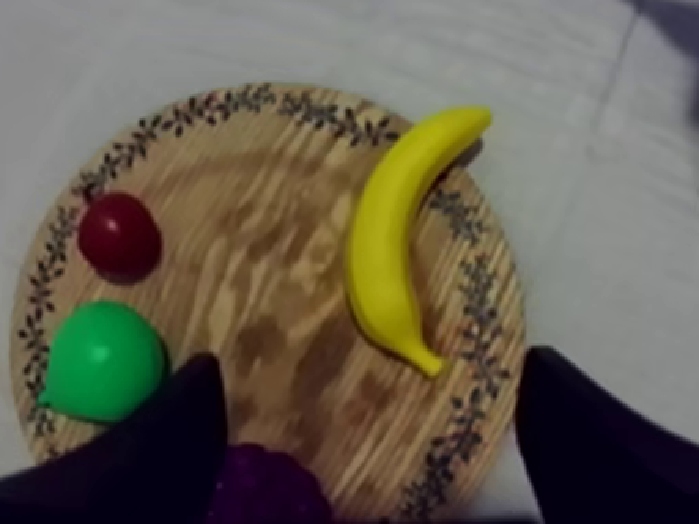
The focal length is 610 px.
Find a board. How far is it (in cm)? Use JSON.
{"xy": [260, 230], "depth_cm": 37.4}
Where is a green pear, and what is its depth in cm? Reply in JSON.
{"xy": [101, 362], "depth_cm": 30.9}
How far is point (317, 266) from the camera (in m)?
0.36
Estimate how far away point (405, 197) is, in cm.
33.2
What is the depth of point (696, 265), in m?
0.34
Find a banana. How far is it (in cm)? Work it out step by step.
Pixel: (395, 246)
Endpoints: (386, 351), (430, 116)
Apparent span = √((430 - 386)² + (351 - 116)²) = 239 px
True span ≈ 13.7 cm
Distance from the camera = focal length × true span / apparent span = 610 × 13.7 / 239 = 35.0 cm
